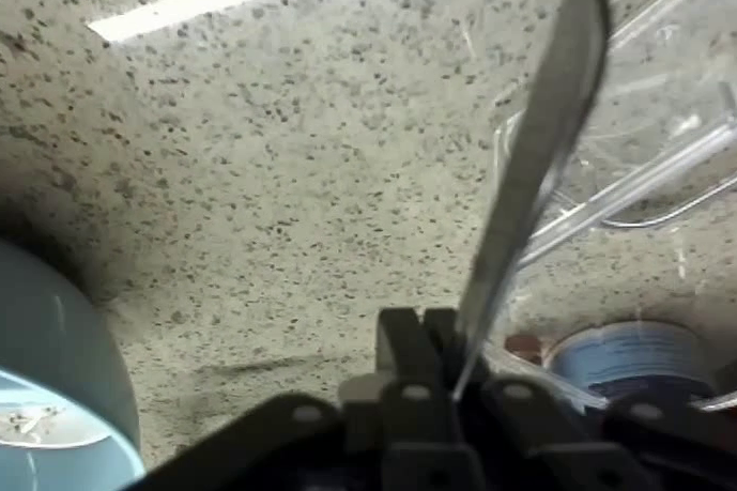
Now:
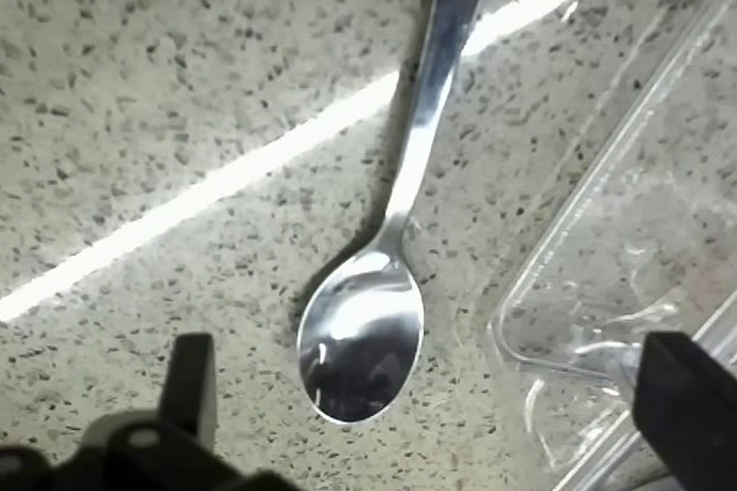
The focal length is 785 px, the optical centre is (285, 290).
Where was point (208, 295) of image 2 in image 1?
[322, 69]
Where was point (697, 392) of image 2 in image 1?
on the gripper
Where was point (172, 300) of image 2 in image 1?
[292, 65]
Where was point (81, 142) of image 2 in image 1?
out of view
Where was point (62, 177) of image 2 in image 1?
out of view
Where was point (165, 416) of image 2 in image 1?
on the gripper
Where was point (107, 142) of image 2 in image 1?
out of view
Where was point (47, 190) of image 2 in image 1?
out of view
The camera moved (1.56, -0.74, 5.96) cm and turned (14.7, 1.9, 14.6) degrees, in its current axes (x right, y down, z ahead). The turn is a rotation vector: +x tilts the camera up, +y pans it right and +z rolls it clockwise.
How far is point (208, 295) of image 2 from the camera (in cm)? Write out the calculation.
In image 1: (322, 69)
Lens distortion: small
With the camera's turn undone = (322, 69) rotated by (-14.7, -1.9, -14.6) degrees = (265, 275)
Disparity in x = 265 - 208 = 57 px
Pixels from centre = 265 - 285 = -20 px
Depth = (focal length * move right - pixels from centre * move ahead) / disparity = (785 * 1.56 - (-20) * 5.96) / 57 = (1224.6 - (-119.2)) / 57 = 1343.8 / 57 = 23.6 cm
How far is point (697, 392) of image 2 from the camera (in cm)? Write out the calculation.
In image 1: it moves with the camera, so can't triangulate
Estimated depth ≈ 13.9 cm
